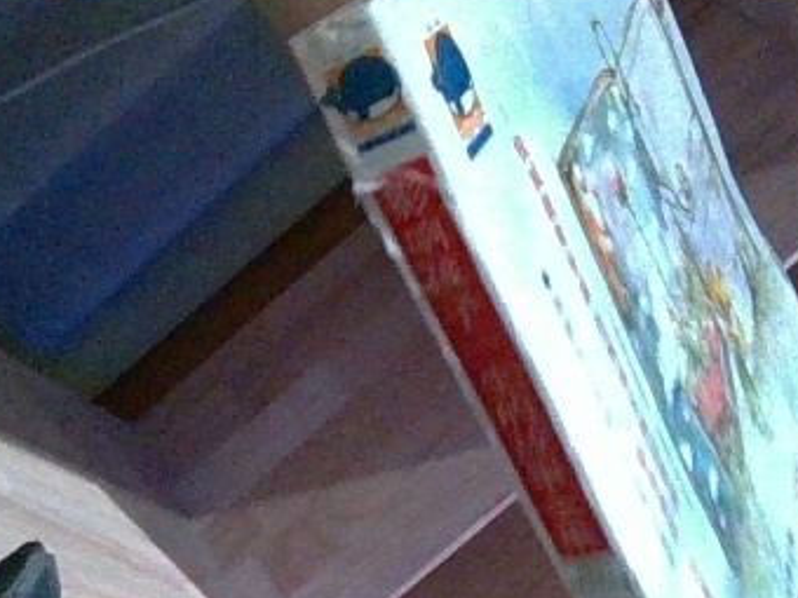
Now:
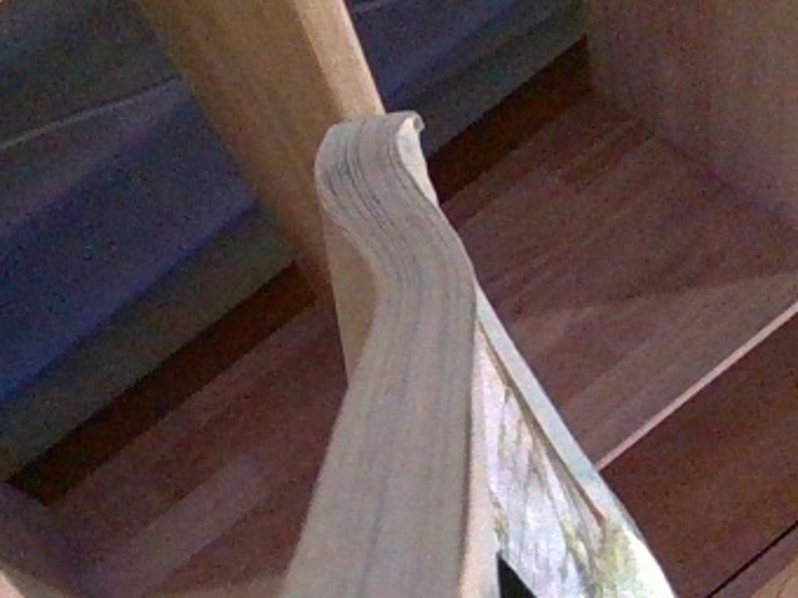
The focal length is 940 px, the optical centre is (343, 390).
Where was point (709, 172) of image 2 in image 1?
[790, 42]
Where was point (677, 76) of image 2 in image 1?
out of view
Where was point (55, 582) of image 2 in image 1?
[147, 495]
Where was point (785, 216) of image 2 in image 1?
out of view
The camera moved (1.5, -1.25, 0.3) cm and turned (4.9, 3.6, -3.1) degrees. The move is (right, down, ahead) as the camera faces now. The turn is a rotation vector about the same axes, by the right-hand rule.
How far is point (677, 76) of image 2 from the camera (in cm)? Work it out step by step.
In image 1: out of view, so can't triangulate
Depth by eye ≈ 73.1 cm
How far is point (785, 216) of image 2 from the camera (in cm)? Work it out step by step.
In image 1: out of view, so can't triangulate
Depth by eye ≈ 72.5 cm
